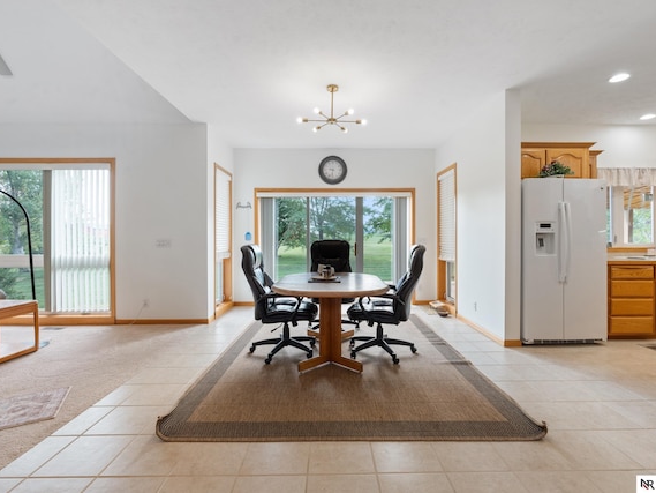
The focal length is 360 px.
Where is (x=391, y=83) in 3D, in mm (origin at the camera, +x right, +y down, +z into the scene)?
(635, -1623, 3536)

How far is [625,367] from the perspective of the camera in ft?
10.3

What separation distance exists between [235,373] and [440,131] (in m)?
4.18

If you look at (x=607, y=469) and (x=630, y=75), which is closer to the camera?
(x=607, y=469)

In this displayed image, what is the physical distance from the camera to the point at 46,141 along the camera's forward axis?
194 inches

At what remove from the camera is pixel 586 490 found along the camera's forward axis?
1601mm

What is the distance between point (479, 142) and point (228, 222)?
3.96 meters

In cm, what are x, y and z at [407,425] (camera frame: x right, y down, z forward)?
(49, 110, 217)

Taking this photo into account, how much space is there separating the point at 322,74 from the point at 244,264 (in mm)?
1915

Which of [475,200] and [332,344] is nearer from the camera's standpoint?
[332,344]

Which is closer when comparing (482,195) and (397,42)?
(397,42)

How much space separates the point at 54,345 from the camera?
13.1ft

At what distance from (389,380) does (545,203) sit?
8.30 ft

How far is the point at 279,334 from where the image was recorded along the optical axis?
433 cm

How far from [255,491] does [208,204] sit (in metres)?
3.89

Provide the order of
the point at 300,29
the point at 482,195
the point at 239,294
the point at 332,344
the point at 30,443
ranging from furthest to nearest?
1. the point at 239,294
2. the point at 482,195
3. the point at 332,344
4. the point at 300,29
5. the point at 30,443

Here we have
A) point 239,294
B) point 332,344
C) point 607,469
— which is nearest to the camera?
point 607,469

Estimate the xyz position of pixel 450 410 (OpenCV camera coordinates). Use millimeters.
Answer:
(816, 1090, 2352)

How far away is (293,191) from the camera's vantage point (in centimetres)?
610

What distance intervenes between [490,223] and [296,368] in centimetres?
272

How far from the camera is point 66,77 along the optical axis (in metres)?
4.28

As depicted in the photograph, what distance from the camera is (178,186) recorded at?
16.0ft

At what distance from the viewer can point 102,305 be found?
505cm
